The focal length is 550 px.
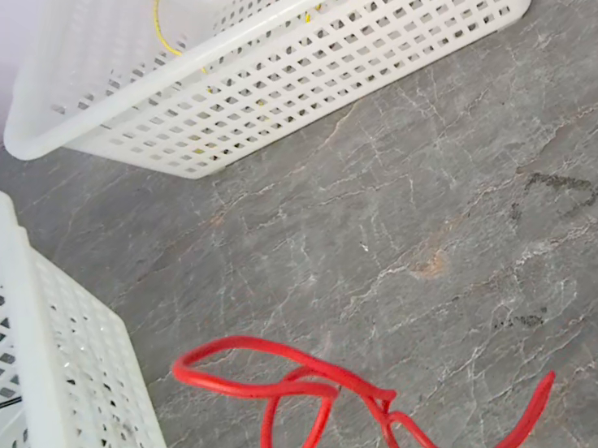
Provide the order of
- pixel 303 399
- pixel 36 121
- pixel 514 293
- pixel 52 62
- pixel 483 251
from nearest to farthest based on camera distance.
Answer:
pixel 514 293
pixel 483 251
pixel 303 399
pixel 36 121
pixel 52 62

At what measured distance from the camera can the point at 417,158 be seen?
33.2 cm

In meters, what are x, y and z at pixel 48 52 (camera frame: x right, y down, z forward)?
(-0.152, -0.107, 0.435)

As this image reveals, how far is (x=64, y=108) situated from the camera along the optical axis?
0.42 metres

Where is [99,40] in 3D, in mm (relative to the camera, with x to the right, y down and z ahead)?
(-132, -126, 465)

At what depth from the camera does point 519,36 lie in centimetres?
32.0

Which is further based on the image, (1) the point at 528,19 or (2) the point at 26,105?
(2) the point at 26,105

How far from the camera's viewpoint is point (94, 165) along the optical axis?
0.56m

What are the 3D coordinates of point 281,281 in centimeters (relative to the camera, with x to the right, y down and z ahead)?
(-0.6, 3.3, 36.0)

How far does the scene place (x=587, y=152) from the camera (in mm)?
260

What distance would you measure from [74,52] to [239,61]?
16.8 cm

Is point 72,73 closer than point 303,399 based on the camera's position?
No

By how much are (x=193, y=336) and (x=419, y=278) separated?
15.9 cm

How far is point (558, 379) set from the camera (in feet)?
0.74

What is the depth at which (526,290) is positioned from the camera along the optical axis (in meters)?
0.25

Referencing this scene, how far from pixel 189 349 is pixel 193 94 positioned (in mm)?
147

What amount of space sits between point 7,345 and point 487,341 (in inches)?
12.29

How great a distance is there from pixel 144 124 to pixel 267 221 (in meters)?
0.09

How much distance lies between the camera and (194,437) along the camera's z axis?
13.83 inches

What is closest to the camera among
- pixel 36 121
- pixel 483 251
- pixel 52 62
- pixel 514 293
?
pixel 514 293

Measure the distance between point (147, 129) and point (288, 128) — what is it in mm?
82

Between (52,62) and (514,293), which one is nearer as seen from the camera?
(514,293)

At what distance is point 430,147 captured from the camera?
329 millimetres
